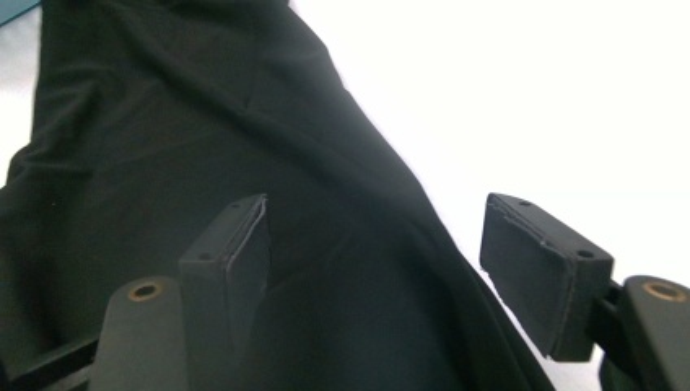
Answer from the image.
What's the distance from my viewpoint to the point at (397, 367)? approx. 9.9 centimeters
distance camera the point at (651, 204) approx. 14.7 centimeters
need distance the point at (321, 334) to the point at (397, 367) approx. 2.7 centimeters
